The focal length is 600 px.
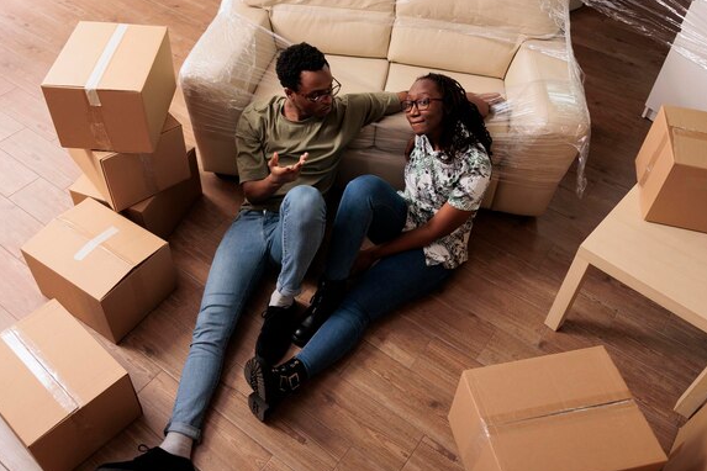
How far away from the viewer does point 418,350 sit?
6.06 ft

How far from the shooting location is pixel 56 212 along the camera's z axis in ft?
7.00

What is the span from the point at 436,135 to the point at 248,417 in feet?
3.12

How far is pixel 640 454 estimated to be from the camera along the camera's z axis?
1258 millimetres

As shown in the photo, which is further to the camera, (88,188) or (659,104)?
(659,104)

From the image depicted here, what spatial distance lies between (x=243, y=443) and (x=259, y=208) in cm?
69

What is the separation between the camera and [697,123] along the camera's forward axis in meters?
1.65

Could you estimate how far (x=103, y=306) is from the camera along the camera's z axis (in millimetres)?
1656

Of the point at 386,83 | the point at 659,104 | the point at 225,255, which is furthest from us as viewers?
the point at 659,104

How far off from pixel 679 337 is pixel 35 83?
274cm

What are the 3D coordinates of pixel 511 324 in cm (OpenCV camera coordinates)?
(51, 29, 194)

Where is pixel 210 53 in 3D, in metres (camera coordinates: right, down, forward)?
(-0.48, -0.61, 2.00)

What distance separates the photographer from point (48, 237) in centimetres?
177

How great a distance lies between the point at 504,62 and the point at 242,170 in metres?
1.07

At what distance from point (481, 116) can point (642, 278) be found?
2.25 feet

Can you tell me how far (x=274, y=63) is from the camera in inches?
85.8

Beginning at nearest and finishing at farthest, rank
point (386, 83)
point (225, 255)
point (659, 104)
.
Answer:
point (225, 255)
point (386, 83)
point (659, 104)

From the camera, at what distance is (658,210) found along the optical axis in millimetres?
1669

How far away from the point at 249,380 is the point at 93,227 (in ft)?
2.17

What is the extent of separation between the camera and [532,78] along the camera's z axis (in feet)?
6.70

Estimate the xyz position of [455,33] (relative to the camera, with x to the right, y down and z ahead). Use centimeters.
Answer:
(38, -74, 221)

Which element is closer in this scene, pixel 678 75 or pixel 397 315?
pixel 397 315

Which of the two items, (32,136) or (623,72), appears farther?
(623,72)
